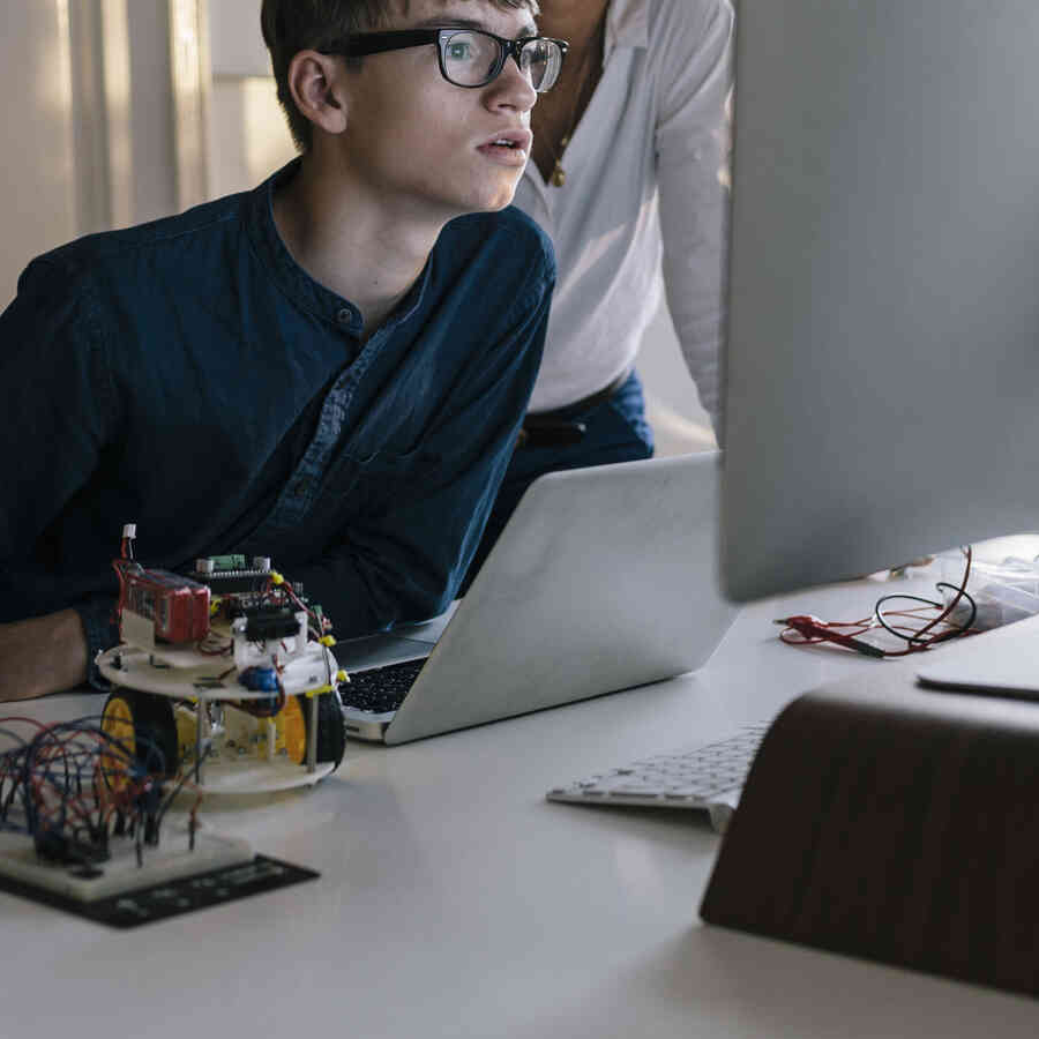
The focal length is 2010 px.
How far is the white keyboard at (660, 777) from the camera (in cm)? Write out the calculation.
Edges: (546, 797), (765, 731)
True size ~ 11.5 cm
Size in pixels = sqrt((765 - 546)**2 + (797 - 731)**2) = 229 px
Distance = focal length * true size / size in pixels = 2010 * 11.5 / 229 = 100.9 cm
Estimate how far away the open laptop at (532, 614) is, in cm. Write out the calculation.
Edges: (344, 704), (730, 606)
True size ~ 23.2 cm
Size in pixels = sqrt((730 - 344)**2 + (704 - 606)**2) = 398 px
Distance = focal length * true size / size in pixels = 2010 * 23.2 / 398 = 117.2 cm
